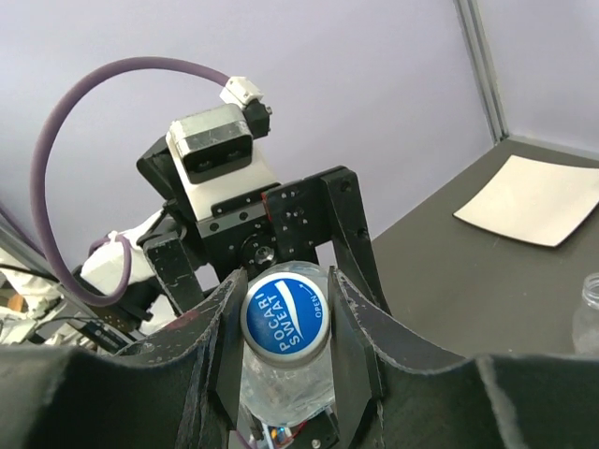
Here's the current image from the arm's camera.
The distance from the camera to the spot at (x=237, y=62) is 685 mm.
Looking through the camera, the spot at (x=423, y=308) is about 685 mm away.
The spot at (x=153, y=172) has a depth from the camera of 299 mm.
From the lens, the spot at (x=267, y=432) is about 655 mm away.
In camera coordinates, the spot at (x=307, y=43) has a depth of 715 mm.
